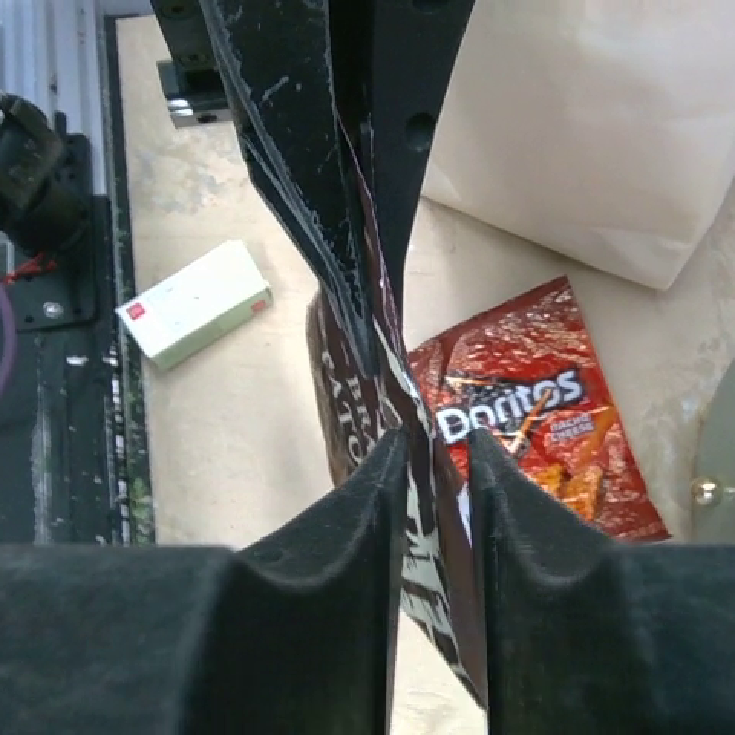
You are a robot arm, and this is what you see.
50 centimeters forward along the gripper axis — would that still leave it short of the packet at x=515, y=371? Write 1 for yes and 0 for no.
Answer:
0
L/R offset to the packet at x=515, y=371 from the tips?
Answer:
Right: 6.3 centimeters.
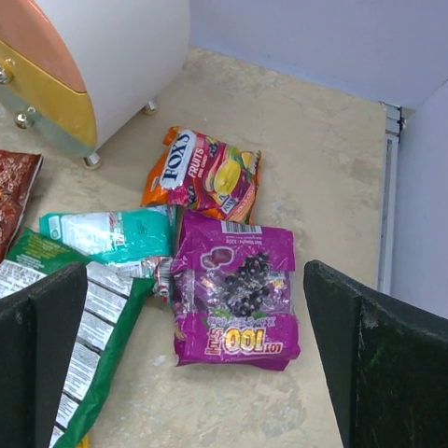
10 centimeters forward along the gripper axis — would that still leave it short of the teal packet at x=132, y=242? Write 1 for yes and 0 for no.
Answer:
1
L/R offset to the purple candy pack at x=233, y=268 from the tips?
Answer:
Right: 4.2 centimeters.
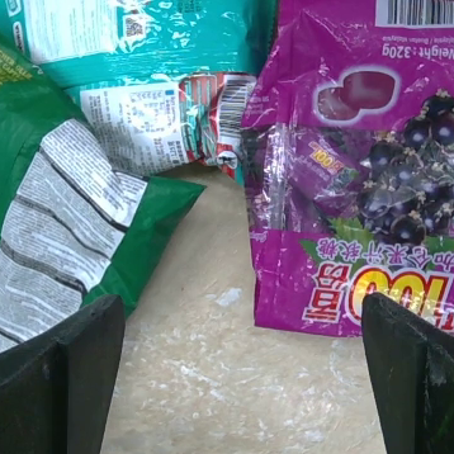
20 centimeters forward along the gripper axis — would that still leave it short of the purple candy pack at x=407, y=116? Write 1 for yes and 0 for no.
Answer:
0
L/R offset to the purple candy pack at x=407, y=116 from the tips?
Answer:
Right: 7.4 centimeters.
